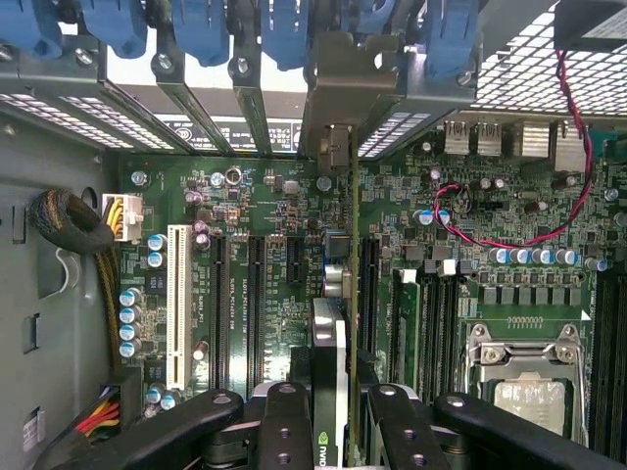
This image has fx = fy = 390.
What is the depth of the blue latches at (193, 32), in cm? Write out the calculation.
Real span ≈ 1.3 cm
Endpoints: (174, 34), (228, 31)
Span in the image = √((228 - 174)² + (34 - 31)²) = 54 px
Distance from the camera = focal length × real span / span in the image = 390 × 1.3 / 54 = 9.4 cm
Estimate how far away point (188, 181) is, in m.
0.209
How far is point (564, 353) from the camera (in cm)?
22.4
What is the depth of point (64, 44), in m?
0.097
